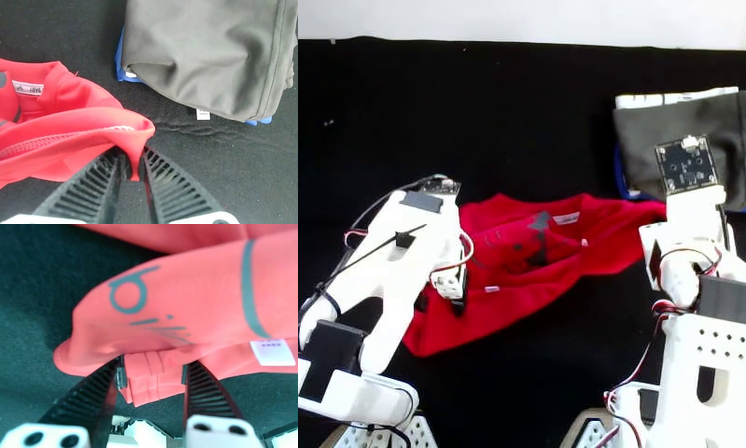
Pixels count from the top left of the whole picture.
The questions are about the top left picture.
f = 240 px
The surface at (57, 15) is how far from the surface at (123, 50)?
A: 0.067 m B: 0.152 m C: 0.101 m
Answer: C: 0.101 m
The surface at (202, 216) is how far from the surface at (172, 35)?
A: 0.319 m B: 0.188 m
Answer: B: 0.188 m
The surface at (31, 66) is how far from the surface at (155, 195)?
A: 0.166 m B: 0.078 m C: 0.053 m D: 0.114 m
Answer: A: 0.166 m
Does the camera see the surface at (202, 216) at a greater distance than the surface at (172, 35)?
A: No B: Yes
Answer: A: No
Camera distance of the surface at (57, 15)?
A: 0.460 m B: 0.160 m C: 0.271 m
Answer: C: 0.271 m
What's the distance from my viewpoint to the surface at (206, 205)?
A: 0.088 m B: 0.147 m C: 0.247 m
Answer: A: 0.088 m
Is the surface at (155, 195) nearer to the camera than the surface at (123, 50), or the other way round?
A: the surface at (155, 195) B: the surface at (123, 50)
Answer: A: the surface at (155, 195)
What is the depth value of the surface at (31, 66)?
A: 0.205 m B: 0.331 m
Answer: A: 0.205 m
